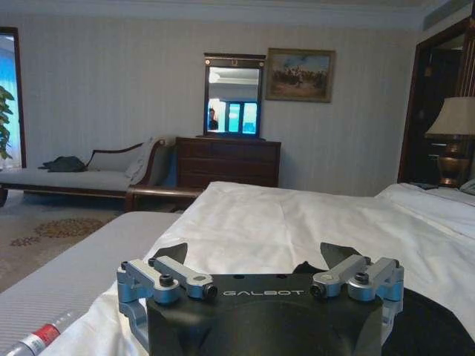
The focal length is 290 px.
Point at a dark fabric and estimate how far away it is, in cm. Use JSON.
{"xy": [71, 163], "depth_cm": 352.3}
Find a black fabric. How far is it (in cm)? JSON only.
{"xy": [427, 329], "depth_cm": 49.6}
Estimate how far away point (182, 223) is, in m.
1.07
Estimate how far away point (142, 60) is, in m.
3.57
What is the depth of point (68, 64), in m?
3.61
